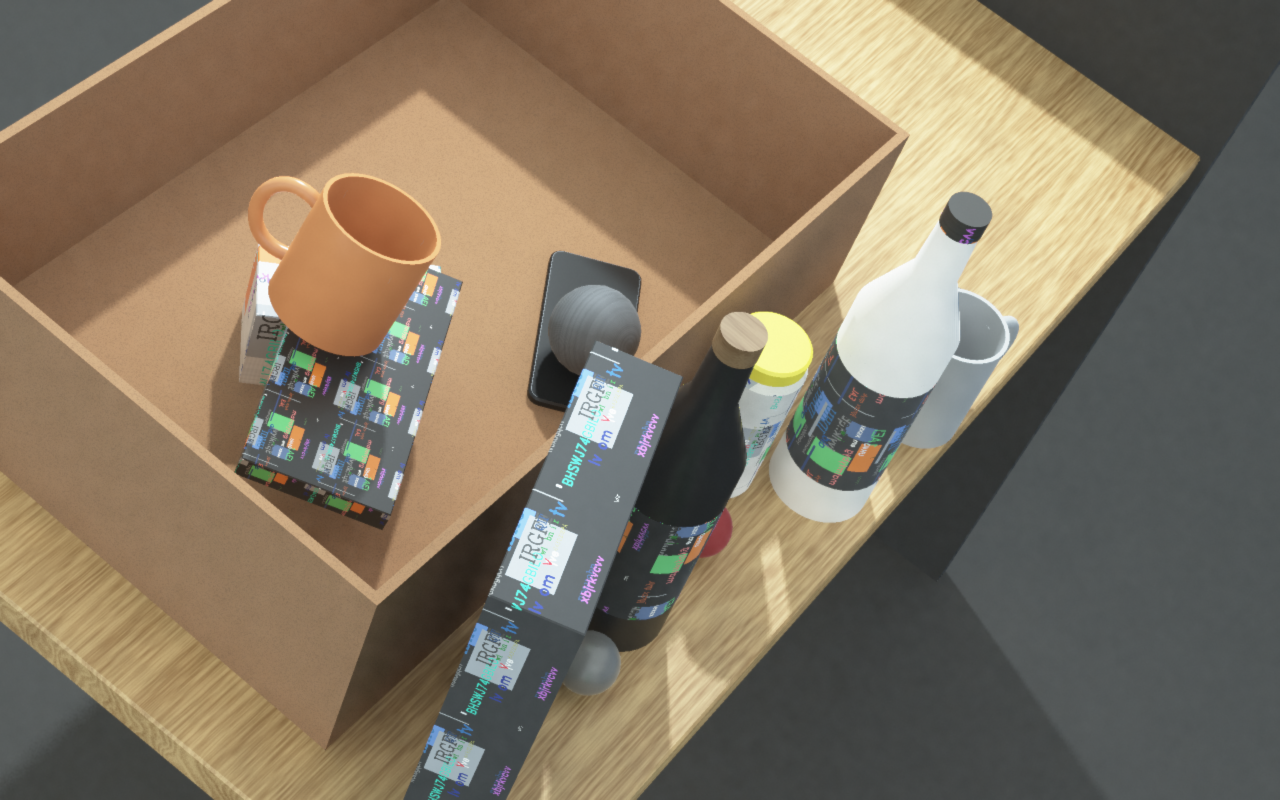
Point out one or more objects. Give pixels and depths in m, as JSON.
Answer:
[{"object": "mug", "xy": [339, 271], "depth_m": 1.604}, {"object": "box", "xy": [548, 580], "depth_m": 1.343}]

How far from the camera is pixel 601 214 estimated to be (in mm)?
1953

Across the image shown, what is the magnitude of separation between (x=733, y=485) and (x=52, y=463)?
0.434 m

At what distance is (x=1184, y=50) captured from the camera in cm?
214.4

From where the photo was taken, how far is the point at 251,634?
62.41 inches

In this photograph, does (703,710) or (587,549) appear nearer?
(587,549)

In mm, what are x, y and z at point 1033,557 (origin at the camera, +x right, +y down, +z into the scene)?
(425, 170, 2748)

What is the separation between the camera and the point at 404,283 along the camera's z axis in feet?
5.309

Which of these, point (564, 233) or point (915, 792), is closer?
point (564, 233)

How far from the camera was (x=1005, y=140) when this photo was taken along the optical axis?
2138mm

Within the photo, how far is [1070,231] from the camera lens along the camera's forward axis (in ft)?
6.863

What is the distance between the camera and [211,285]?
5.926ft

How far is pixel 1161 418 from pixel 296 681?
5.185 feet

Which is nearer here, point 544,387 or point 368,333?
point 368,333

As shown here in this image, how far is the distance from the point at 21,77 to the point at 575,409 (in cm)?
153.3

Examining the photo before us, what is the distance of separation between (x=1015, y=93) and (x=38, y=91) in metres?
1.138

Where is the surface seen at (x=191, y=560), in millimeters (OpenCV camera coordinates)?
(-279, 100, 1581)

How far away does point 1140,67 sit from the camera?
217.9cm
